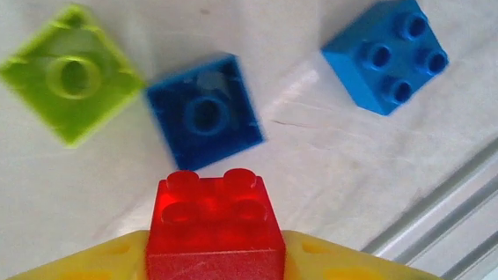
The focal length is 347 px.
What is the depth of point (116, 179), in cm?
13.5
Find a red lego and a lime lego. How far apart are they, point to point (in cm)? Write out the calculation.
Red lego: at (213, 244), depth: about 7.7 cm
Lime lego: at (69, 73), depth: about 10.5 cm
Offset across the image: about 6.0 cm
Depth offset = 10.5 - 7.7 = 2.8 cm
Total distance = sqrt(offset across the image^2 + depth offset^2) = sqrt(6.0^2 + 2.8^2) = 6.6 cm
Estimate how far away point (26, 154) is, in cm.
12.7
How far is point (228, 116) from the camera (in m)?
0.118
